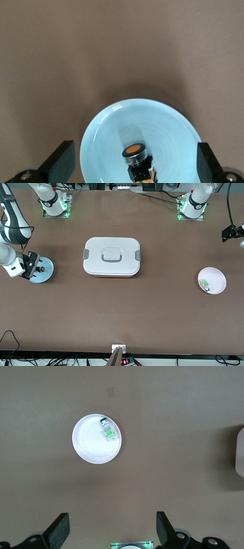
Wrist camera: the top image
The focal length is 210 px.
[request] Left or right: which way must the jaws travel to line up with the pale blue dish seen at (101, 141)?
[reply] left
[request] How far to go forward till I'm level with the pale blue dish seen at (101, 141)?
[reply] about 0.147 m
